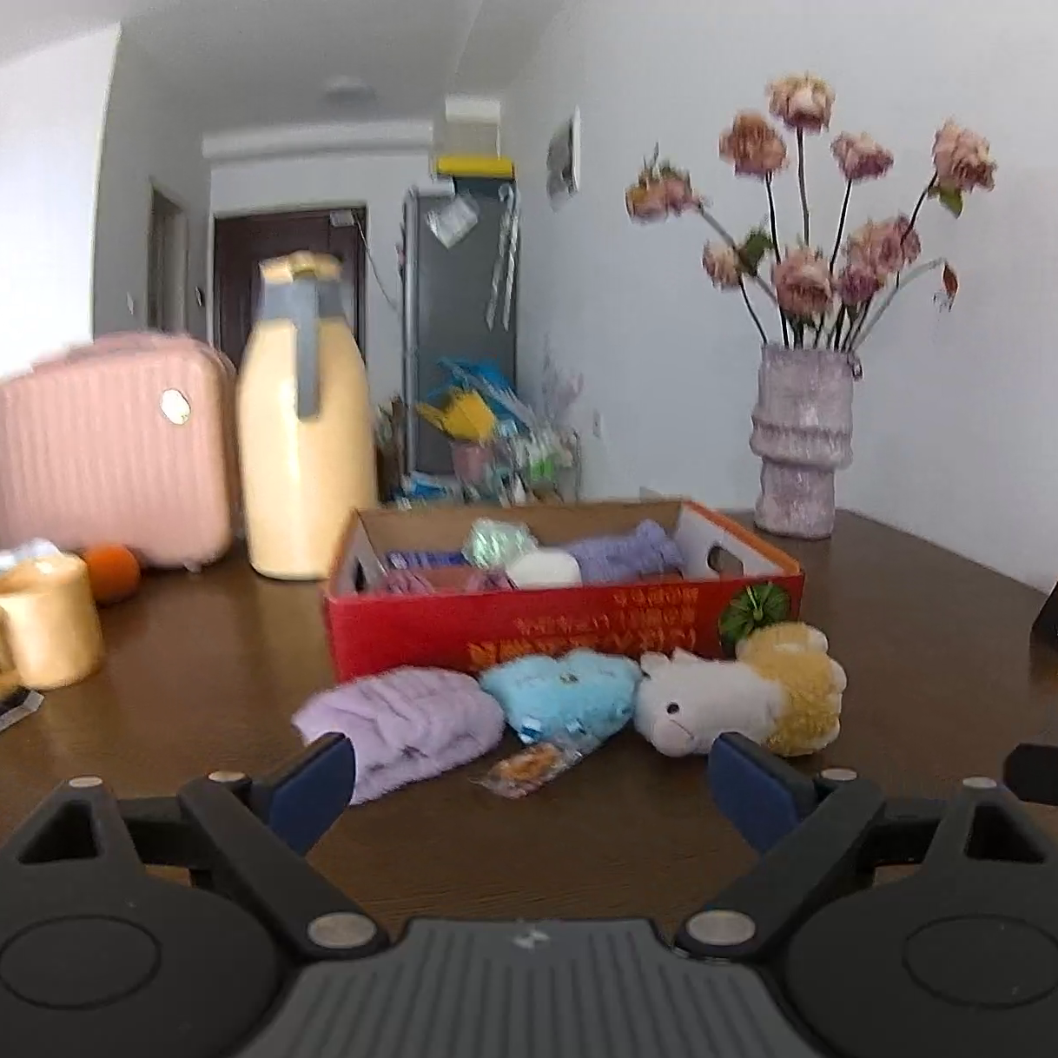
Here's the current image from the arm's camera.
To grasp the plush toy located at (691, 699), what opening width is needed? A rough figure will do.
2 in
Who's farther from the camera here, the plush toy located at (691, 699) or the fridge located at (444, 280)?
the fridge
Tell me which of the box and the pink case sits nearer to the lens.
the box
Q: distance between the plush toy located at (691, 699) and the pink case located at (87, 456)? A rough figure will do.
24 in
How far is the fridge located at (444, 280) from the box located at (376, 632)? A rough figure will do.
118 in
